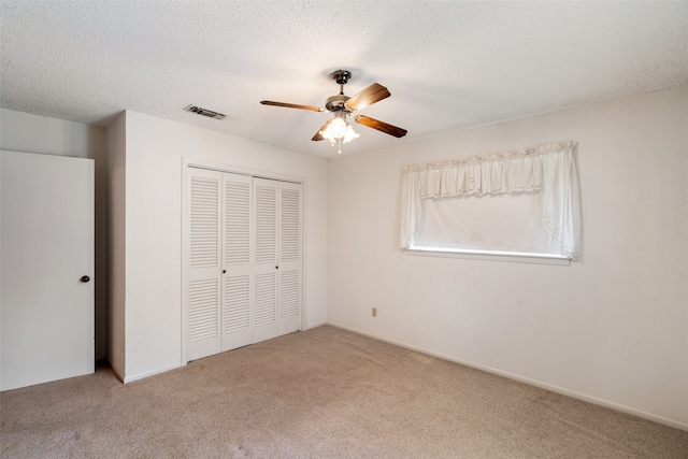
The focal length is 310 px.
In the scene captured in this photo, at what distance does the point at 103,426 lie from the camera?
2.12 metres

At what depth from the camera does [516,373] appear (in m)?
2.85

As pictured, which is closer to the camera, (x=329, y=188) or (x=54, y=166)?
(x=54, y=166)

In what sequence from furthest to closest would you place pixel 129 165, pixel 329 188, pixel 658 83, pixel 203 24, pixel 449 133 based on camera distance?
pixel 329 188, pixel 449 133, pixel 129 165, pixel 658 83, pixel 203 24

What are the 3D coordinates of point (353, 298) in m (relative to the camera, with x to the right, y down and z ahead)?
(0.12, 0.93, 4.20)

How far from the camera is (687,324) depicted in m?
2.14

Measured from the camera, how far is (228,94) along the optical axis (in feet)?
7.85

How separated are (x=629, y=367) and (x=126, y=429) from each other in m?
3.63

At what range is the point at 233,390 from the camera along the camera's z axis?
2604 mm

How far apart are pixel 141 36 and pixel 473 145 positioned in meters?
2.83

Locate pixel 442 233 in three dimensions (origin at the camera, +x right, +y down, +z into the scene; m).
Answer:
(1.07, 0.05, 3.37)

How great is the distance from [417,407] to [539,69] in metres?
2.52

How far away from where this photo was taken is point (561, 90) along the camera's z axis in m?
2.30

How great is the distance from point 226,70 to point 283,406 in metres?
2.44

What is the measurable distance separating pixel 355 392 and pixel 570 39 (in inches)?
110

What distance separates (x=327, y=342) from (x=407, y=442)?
1872mm

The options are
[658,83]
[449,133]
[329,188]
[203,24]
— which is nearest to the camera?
[203,24]

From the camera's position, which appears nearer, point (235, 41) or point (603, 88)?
point (235, 41)

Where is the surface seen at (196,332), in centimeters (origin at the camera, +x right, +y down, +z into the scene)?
(-153, 107, 322)

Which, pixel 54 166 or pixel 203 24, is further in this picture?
pixel 54 166

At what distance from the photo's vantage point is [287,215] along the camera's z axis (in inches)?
161

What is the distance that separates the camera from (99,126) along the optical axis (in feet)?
10.4

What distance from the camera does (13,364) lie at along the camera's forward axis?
8.45 feet
